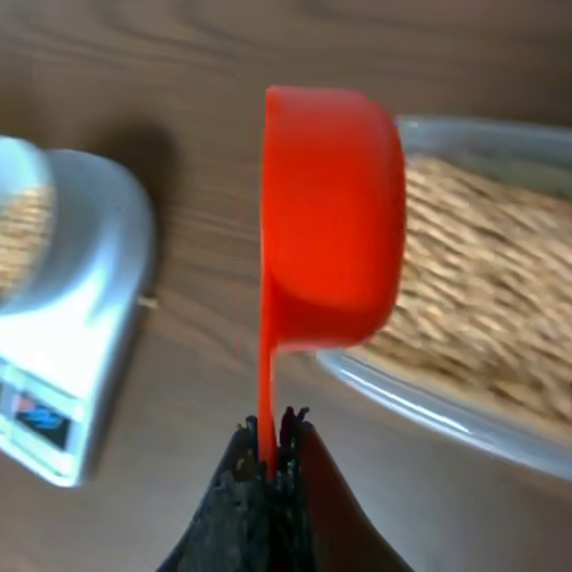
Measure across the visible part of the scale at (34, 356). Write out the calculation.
Actual span: about 22.1 cm
Edge pixels: (5, 452), (97, 156)
Span in the image = sqrt((97 - 5)^2 + (452 - 156)^2) = 310 px
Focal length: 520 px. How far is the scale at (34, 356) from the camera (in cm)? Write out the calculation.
Depth = focal length * actual span / span in the image = 520 * 22.1 / 310 = 37.1 cm
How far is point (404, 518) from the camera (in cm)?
25.6
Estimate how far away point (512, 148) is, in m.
0.202
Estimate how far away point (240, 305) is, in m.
0.321
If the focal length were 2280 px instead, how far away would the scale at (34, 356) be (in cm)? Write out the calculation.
Depth = focal length * actual span / span in the image = 2280 * 22.1 / 310 = 162.5 cm
